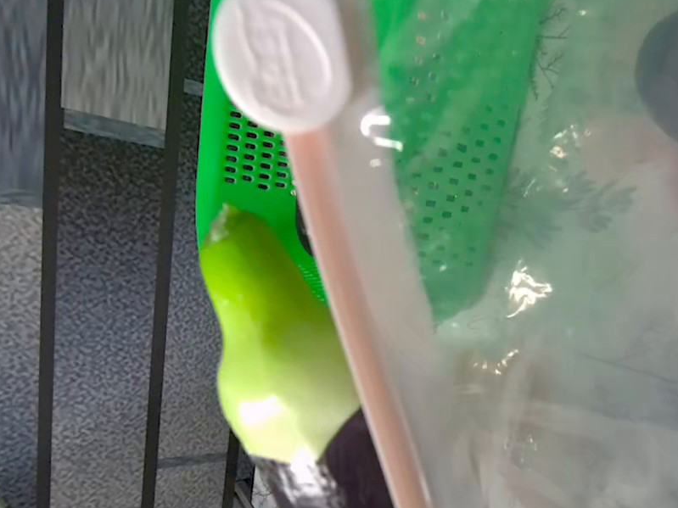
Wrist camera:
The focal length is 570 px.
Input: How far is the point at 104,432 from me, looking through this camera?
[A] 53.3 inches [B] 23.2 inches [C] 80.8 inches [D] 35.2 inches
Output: B
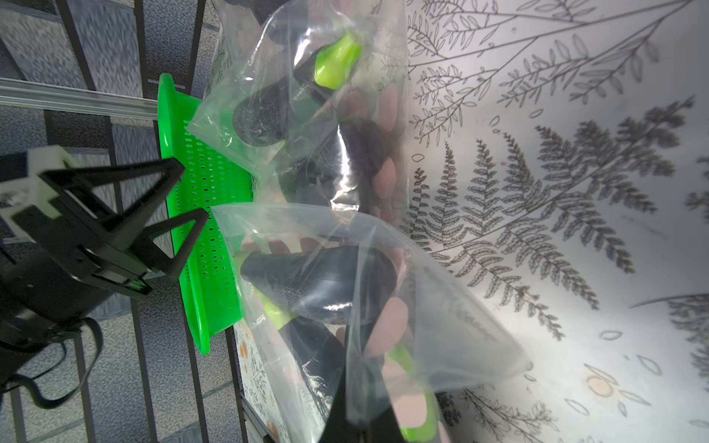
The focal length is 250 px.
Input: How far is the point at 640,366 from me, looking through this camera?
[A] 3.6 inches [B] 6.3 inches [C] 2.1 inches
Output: A
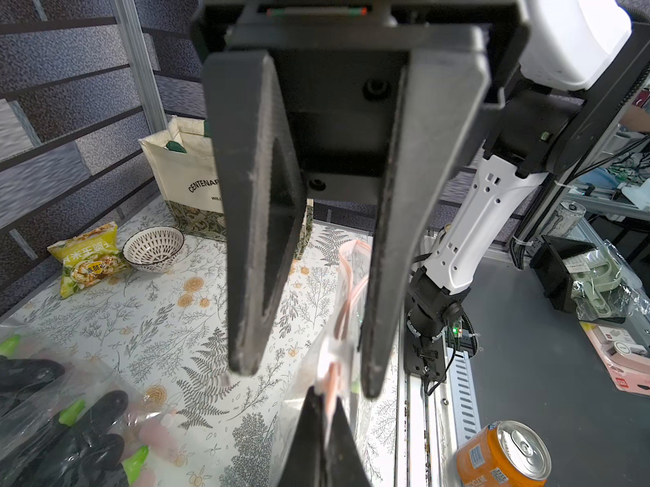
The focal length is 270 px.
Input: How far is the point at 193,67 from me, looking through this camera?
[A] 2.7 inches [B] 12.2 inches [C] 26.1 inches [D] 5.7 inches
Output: C
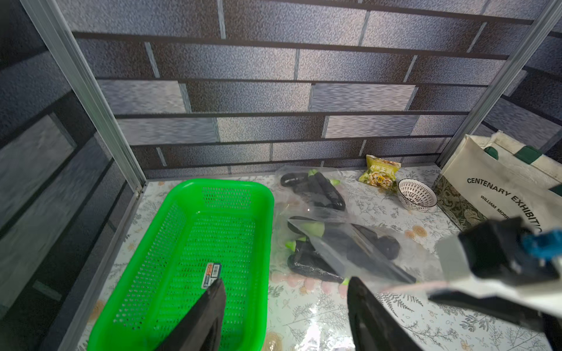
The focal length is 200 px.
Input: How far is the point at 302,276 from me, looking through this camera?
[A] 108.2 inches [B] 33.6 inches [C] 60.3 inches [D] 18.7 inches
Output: D
